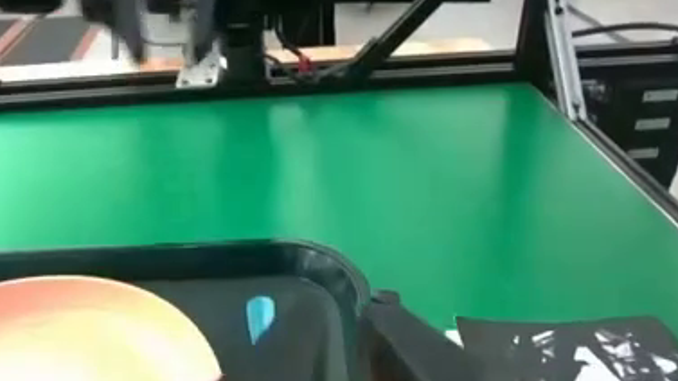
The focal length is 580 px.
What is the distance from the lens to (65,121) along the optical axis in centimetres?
73.2

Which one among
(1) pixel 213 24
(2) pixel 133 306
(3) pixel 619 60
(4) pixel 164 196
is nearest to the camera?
(1) pixel 213 24

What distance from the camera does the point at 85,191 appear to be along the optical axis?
59.1 cm

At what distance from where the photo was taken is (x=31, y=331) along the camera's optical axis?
0.419m

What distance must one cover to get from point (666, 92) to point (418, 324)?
2.983ft

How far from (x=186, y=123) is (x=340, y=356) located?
433 mm

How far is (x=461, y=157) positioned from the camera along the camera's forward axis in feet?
2.141

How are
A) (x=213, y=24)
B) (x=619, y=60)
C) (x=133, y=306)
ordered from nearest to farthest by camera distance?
(x=213, y=24), (x=133, y=306), (x=619, y=60)

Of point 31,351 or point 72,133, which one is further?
point 72,133

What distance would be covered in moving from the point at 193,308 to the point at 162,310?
0.155 ft

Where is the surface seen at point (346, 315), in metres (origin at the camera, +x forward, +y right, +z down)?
(0.424, 0.005, 0.091)

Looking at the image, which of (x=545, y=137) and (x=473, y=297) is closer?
(x=473, y=297)

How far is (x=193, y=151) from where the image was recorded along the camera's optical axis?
0.661m

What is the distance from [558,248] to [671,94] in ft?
1.586

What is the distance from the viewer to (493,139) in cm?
68.6

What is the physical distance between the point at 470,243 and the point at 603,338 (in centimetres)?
13.3

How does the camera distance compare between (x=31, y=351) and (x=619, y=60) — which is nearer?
(x=31, y=351)

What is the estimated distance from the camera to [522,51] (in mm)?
806

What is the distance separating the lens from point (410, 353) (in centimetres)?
7.8

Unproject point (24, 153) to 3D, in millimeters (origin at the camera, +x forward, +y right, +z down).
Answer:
(662, -374, -44)

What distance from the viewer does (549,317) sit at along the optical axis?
450 millimetres

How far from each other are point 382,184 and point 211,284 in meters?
0.214

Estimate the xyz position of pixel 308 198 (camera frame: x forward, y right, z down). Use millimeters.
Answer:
(580, -31, 8)
